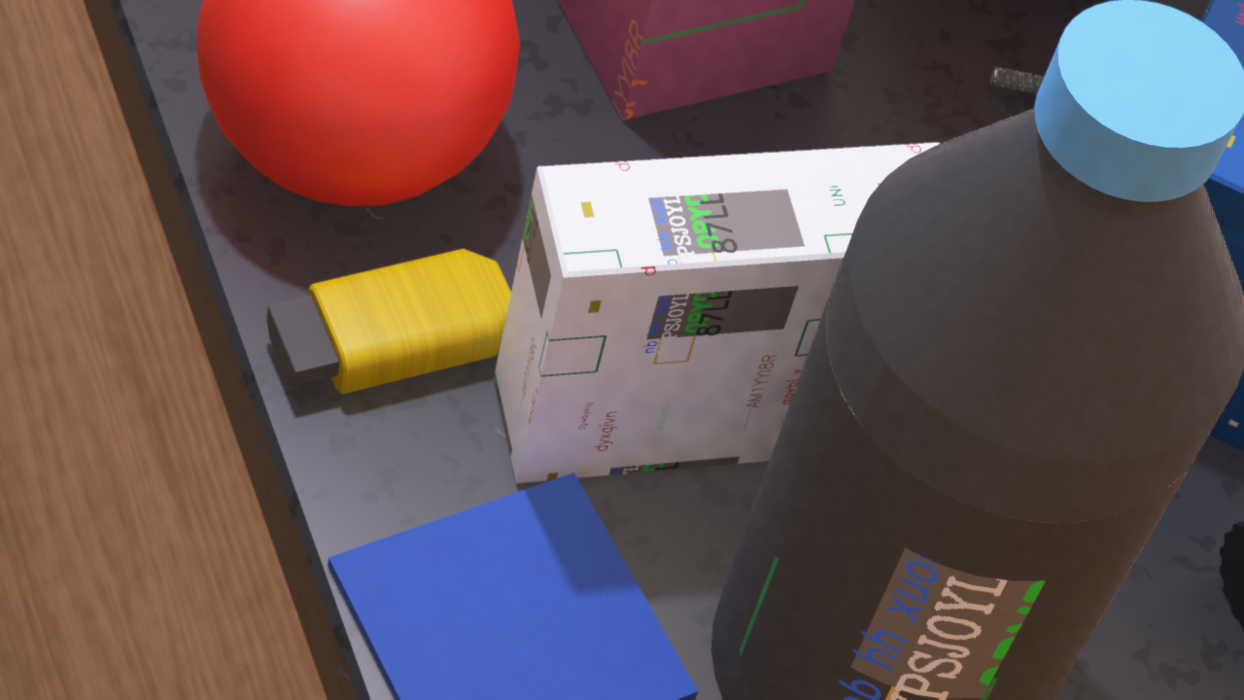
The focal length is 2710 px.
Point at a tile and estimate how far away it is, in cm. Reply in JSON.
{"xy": [510, 606], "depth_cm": 55.2}
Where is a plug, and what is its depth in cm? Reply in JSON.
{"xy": [392, 322], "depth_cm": 57.6}
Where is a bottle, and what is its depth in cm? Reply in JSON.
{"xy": [1001, 387], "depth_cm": 43.6}
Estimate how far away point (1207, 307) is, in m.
0.440
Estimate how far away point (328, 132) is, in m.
0.568
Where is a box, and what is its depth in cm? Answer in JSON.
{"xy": [673, 305], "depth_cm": 53.0}
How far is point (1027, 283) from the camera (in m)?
0.430
